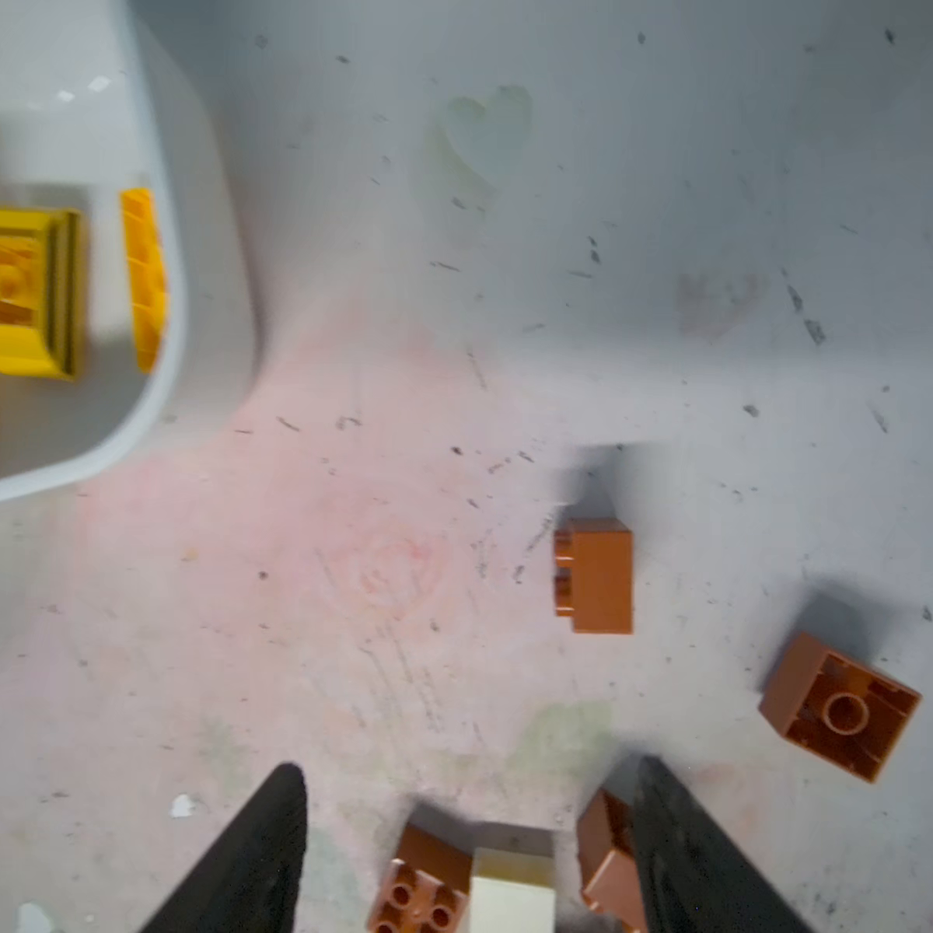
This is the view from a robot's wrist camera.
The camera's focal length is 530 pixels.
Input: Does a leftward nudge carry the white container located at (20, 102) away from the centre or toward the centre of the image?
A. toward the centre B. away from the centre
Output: B
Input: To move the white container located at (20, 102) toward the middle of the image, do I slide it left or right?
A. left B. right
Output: B
